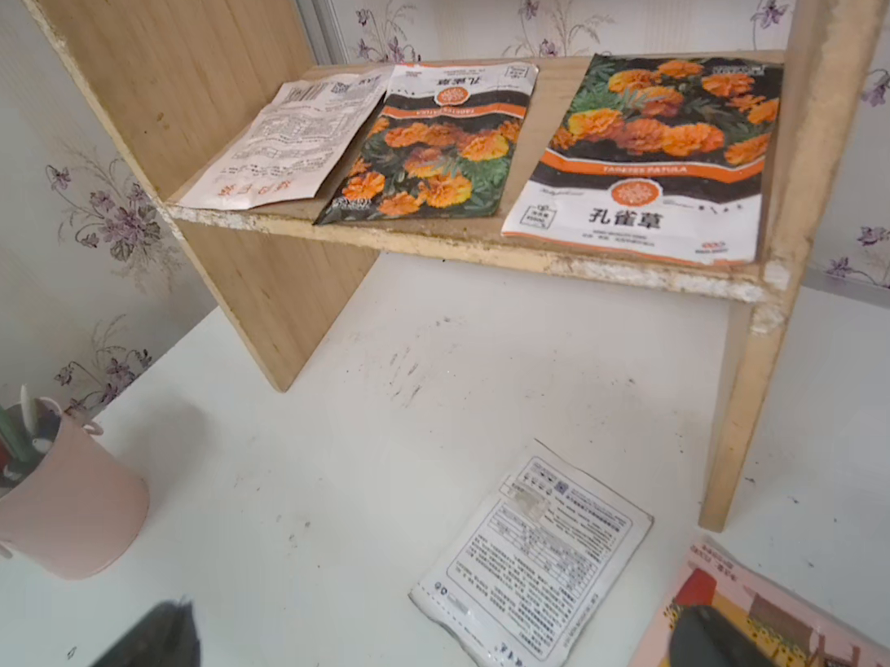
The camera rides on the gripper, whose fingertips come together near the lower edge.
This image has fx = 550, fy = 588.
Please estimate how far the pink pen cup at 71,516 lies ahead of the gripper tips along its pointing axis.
247mm
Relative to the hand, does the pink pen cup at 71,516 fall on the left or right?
Left
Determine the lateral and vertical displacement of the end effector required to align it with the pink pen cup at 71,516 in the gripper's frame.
270mm left / 222mm down
